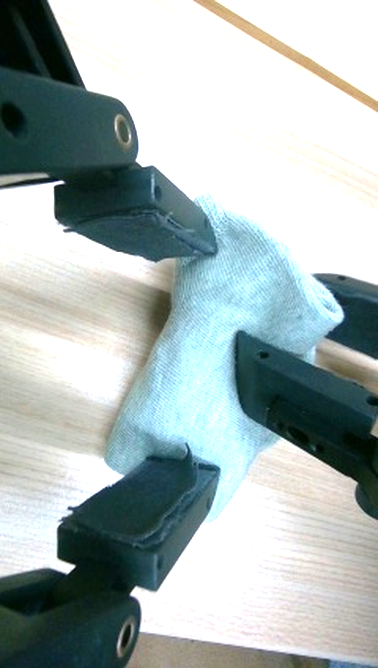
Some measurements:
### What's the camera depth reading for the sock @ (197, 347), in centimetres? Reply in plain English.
The sock @ (197, 347) sits 9.1 centimetres from the camera.

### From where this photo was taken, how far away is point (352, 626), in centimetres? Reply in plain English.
Point (352, 626) appears at a camera distance of 13.2 centimetres.

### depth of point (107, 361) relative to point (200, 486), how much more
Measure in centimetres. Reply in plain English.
Point (107, 361) sits deeper in the scene than point (200, 486), by 2.8 centimetres.

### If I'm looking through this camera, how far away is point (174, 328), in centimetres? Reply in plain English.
As far as I can tell, point (174, 328) is 9.3 centimetres from the camera.

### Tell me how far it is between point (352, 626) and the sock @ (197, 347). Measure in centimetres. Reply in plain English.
The distance of point (352, 626) from the sock @ (197, 347) is about 13.2 centimetres.

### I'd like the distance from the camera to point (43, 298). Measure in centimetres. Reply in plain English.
From the viewpoint of this photo, point (43, 298) is 10.9 centimetres away.

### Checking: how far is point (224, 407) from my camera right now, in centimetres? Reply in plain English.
The camera sees point (224, 407) at a depth of 9.5 centimetres.

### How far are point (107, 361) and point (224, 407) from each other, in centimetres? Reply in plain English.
As the crow flies, point (107, 361) to point (224, 407) is 4.2 centimetres.

